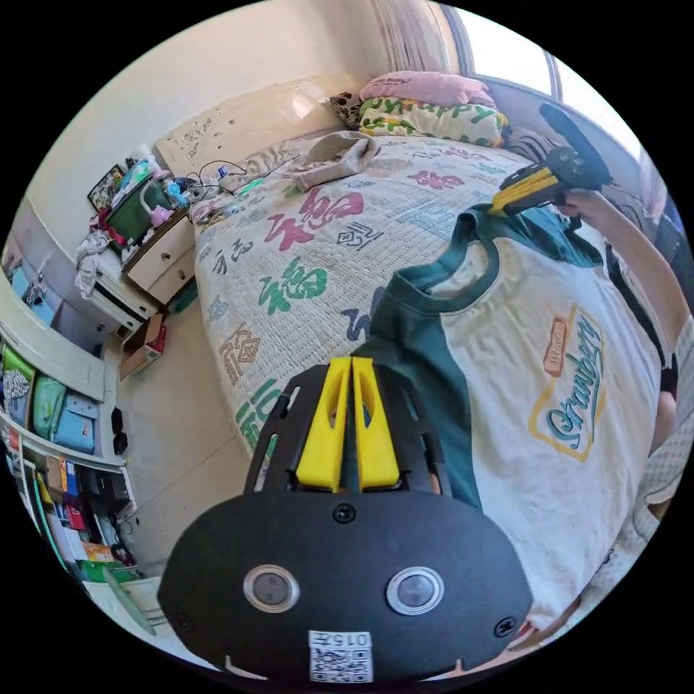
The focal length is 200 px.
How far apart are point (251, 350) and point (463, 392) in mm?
251

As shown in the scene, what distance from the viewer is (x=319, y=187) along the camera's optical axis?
40.4 cm

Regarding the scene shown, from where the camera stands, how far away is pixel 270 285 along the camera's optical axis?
11.33 inches

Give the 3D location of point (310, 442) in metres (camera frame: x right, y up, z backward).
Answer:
(-0.015, -0.033, -0.071)

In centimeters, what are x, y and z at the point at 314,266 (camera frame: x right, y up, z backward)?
(-5.5, 13.1, -28.6)

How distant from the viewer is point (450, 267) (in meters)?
0.220

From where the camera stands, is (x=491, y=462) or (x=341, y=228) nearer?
(x=491, y=462)

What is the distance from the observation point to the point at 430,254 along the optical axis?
0.243 meters

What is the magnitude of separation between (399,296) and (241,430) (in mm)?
239

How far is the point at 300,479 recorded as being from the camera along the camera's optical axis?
0.195ft

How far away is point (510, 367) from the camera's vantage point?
6.72 inches

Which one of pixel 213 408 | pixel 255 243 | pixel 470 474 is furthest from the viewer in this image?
pixel 213 408

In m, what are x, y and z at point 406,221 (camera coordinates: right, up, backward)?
(0.091, 0.215, -0.282)

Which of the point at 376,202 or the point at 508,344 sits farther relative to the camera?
the point at 376,202

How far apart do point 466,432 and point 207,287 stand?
0.500 m

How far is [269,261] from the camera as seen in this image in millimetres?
319

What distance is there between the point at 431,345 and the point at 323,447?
154 millimetres

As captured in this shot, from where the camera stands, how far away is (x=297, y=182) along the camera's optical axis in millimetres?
385

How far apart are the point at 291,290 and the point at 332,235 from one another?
12.4 cm

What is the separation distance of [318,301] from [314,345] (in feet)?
0.212

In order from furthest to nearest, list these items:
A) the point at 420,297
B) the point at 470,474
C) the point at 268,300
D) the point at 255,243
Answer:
the point at 255,243 > the point at 268,300 > the point at 420,297 > the point at 470,474

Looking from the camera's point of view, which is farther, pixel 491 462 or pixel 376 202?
pixel 376 202

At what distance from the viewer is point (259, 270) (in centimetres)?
31.6
